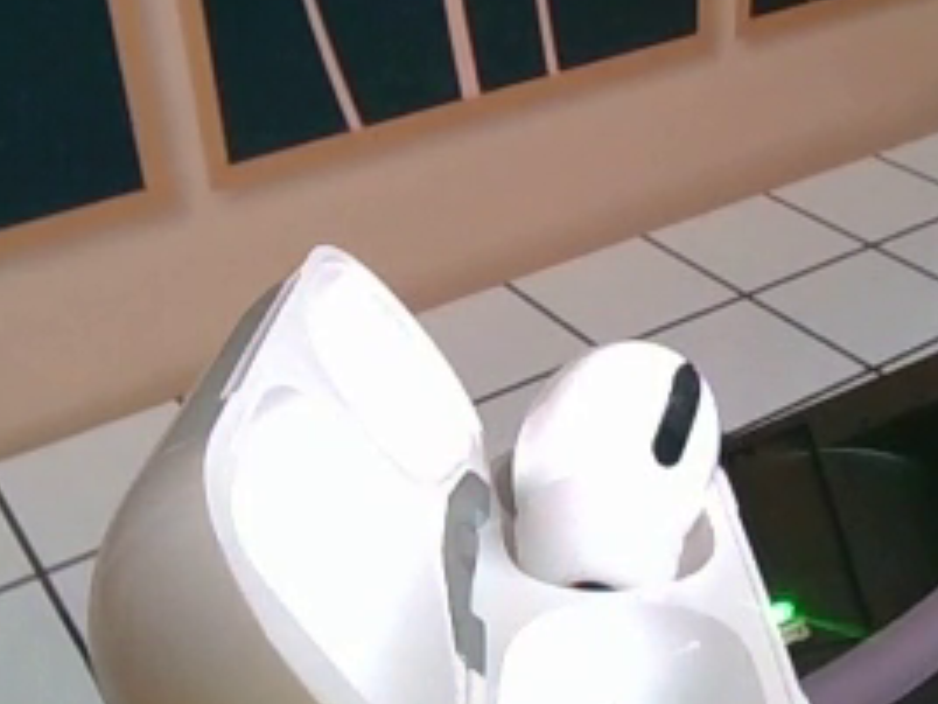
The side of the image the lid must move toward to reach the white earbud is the right.
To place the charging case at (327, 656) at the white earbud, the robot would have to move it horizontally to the right in the image.
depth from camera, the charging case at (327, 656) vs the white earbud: closer
